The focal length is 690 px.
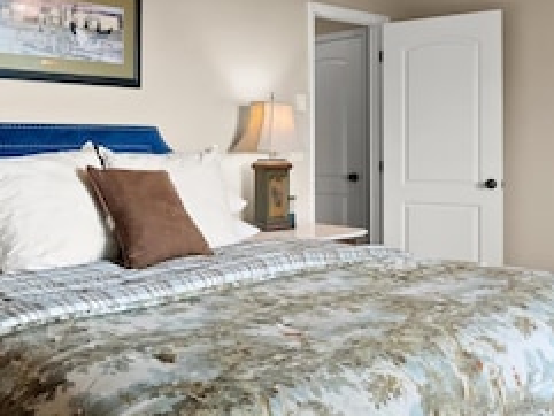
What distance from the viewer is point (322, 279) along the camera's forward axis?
235cm

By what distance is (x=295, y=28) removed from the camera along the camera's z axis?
4.31 metres

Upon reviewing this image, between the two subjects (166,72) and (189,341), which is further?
(166,72)

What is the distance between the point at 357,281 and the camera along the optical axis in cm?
232

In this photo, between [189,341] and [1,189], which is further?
[1,189]

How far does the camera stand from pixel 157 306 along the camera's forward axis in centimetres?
192

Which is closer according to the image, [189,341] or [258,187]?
[189,341]

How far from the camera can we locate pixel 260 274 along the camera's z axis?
2.33 metres

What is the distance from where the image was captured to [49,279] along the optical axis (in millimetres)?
2033

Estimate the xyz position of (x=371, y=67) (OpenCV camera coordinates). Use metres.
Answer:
(0.63, -1.01, 5.05)

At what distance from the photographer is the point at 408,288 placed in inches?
88.2

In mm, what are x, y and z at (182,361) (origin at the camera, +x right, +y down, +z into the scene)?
(-199, 308, 1433)

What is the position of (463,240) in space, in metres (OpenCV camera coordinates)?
(1.13, 0.18, 4.74)

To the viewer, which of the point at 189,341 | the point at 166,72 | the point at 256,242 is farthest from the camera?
the point at 166,72

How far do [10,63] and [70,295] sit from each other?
60.8 inches

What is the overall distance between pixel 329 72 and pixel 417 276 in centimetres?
341

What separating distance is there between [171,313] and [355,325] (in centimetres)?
46

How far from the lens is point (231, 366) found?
4.72 ft

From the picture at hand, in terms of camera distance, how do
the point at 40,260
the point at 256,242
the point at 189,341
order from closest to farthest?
the point at 189,341
the point at 40,260
the point at 256,242

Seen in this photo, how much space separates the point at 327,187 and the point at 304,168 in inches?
50.6

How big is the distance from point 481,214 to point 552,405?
9.17 ft

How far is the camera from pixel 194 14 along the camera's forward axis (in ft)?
12.2

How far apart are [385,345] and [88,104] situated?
2127 millimetres
